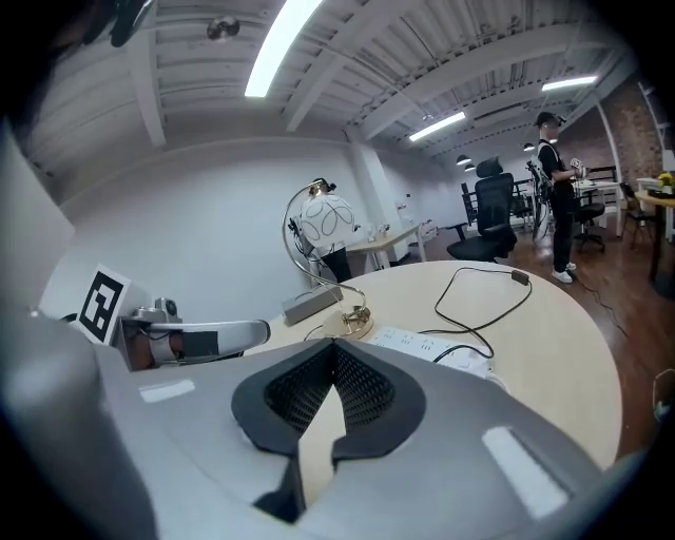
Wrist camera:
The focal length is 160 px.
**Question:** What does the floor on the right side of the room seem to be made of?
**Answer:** Dark reddish-brown wood

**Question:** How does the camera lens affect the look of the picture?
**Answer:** It gives a wide fisheye view, with curved lines and dark corners.

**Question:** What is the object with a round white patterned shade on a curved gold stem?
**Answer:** It is a table lamp.

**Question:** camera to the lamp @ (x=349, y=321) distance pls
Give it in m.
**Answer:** 0.43 metres

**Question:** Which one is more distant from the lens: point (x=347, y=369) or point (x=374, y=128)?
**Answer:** Point (x=374, y=128)

